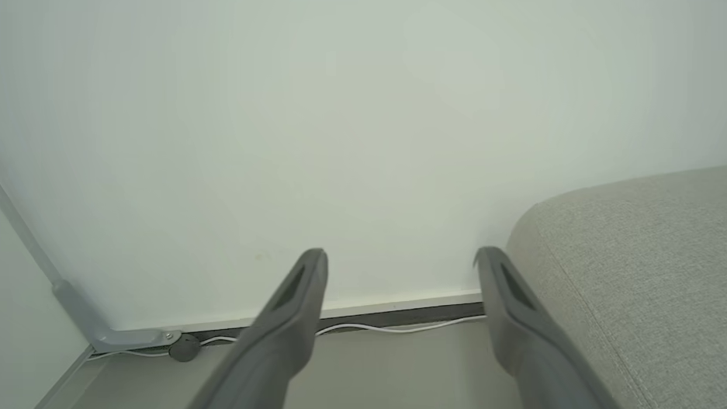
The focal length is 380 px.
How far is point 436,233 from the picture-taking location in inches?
25.54

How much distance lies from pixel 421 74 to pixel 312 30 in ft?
0.519

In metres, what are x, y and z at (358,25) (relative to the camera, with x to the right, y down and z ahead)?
(-0.006, -0.235, 0.524)

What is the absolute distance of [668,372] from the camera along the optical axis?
0.227m

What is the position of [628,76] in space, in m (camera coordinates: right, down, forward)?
(0.364, -0.177, 0.511)

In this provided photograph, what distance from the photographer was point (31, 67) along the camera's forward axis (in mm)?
579

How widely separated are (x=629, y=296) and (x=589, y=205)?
0.152 meters

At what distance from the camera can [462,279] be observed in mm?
684

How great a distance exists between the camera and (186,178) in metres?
0.641

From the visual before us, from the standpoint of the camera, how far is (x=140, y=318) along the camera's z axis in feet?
2.549

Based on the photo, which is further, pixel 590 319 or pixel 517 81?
pixel 517 81

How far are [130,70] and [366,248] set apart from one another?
1.452ft

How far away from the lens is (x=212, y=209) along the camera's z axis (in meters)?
0.662

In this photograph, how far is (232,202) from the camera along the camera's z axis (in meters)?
0.654

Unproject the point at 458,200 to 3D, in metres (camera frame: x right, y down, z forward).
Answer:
(0.155, -0.005, 0.620)

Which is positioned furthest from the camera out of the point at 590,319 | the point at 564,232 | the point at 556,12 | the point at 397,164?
the point at 397,164

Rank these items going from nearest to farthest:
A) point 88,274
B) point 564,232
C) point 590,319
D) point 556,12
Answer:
1. point 590,319
2. point 564,232
3. point 556,12
4. point 88,274

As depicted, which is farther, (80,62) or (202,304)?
(202,304)

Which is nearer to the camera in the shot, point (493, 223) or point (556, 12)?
point (556, 12)

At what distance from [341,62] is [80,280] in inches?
25.18

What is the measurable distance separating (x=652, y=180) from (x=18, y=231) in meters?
0.961

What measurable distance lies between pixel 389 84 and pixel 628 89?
33.3 centimetres

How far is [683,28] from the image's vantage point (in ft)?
1.565
